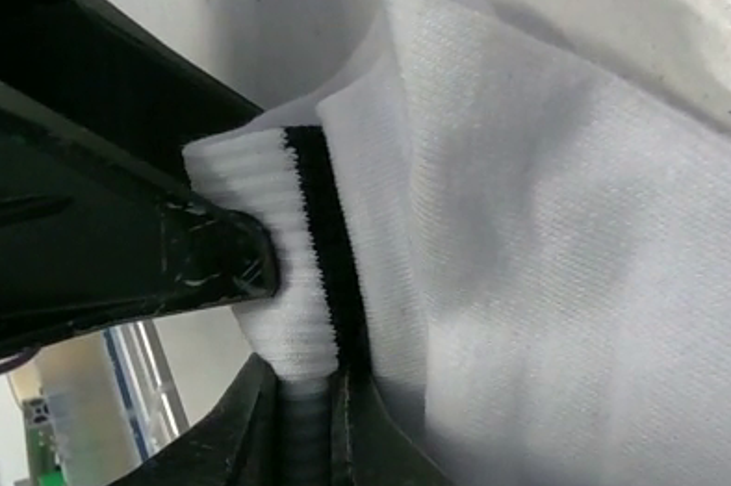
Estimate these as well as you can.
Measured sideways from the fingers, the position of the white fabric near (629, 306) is 4.2 centimetres right.
